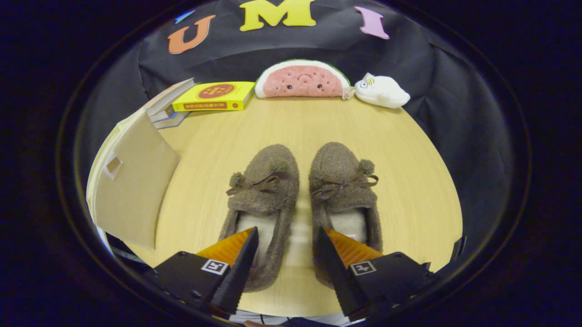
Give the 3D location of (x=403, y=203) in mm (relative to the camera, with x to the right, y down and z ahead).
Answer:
(202, 81, 207)

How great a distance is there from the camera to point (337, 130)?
0.328m

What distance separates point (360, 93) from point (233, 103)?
16.47 inches

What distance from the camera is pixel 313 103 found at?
1.338 ft

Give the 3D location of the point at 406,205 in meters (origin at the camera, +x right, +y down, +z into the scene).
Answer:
(0.209, 0.084, 0.205)

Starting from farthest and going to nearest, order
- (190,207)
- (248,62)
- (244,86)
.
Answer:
(248,62) → (244,86) → (190,207)

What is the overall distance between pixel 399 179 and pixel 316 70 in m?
0.402

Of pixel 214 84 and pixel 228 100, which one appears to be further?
pixel 214 84

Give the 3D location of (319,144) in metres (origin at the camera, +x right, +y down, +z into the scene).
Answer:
(0.050, -0.051, 0.298)

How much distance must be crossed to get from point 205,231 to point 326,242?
18.3 cm

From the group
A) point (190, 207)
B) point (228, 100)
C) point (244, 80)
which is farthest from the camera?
point (244, 80)

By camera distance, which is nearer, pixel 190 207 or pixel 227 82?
pixel 190 207

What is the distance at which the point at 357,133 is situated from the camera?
32.5cm

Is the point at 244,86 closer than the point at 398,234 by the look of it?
No

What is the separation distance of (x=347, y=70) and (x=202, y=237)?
877 millimetres

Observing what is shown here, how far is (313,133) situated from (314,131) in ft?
0.040

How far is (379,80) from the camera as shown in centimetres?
35.7

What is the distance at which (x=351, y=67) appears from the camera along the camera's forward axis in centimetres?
52.5

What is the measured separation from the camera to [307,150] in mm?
286

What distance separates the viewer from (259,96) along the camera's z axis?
413 mm

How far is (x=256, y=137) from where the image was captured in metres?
0.310

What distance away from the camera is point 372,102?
16.52 inches

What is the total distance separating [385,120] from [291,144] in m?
0.321
